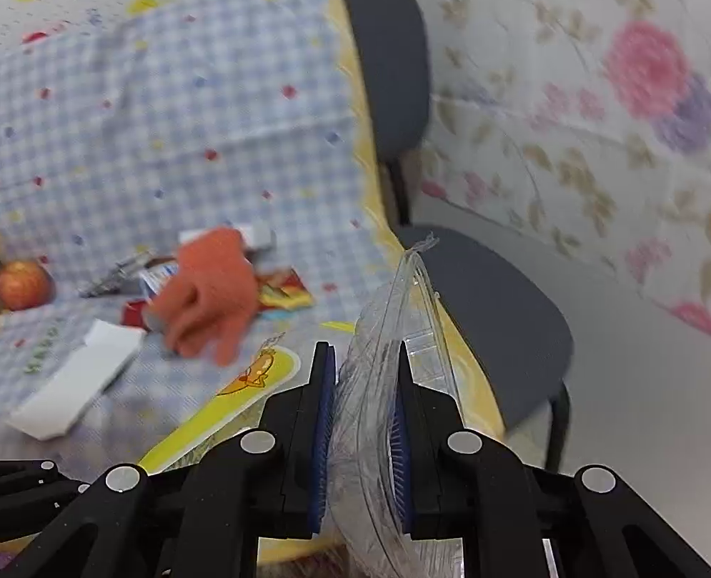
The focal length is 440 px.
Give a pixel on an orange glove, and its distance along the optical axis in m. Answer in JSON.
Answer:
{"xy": [211, 304], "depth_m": 0.367}

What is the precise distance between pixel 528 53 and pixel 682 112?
0.22 m

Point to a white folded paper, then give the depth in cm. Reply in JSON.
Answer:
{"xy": [82, 383], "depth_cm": 33.8}

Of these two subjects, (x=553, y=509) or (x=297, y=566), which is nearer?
(x=553, y=509)

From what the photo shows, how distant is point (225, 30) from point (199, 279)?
33.9 cm

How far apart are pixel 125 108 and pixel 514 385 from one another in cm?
53.0

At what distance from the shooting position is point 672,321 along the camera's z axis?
0.45 meters

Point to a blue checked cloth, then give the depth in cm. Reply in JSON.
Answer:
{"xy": [182, 147], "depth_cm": 50.6}

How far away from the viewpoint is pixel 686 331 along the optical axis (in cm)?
43.1

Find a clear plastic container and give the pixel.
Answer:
(404, 333)

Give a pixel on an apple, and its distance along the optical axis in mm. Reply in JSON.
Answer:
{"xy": [23, 284], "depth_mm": 473}

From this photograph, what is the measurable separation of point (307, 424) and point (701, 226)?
0.49m

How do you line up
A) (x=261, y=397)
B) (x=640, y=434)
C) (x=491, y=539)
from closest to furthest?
(x=491, y=539) → (x=261, y=397) → (x=640, y=434)

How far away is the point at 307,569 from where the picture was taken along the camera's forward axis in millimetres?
396

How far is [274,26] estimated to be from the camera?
0.49 m

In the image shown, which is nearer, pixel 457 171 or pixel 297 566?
pixel 297 566

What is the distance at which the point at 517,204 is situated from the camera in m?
0.61

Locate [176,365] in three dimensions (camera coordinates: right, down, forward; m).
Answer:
(-0.159, 0.071, 0.368)

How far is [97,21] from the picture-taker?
53.4 centimetres

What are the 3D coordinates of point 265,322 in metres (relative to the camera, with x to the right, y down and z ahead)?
(-0.088, 0.034, 0.425)

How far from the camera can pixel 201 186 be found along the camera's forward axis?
539 mm

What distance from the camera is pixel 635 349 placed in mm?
511

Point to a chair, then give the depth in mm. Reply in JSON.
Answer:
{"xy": [496, 304], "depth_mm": 406}
